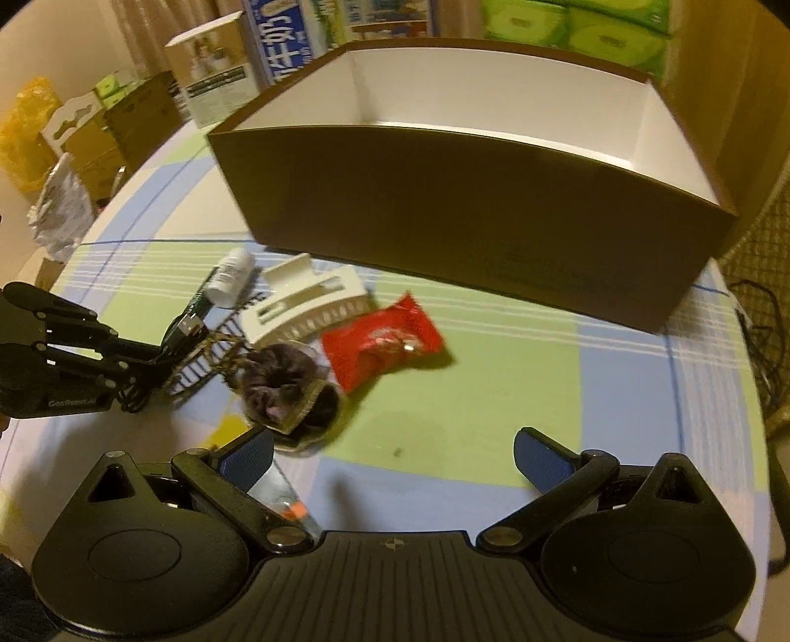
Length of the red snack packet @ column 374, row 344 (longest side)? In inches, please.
2.6 inches

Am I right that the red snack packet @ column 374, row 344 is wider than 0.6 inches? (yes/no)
yes

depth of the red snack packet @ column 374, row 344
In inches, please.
8.5 inches

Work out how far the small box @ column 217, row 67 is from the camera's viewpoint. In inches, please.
17.0 inches

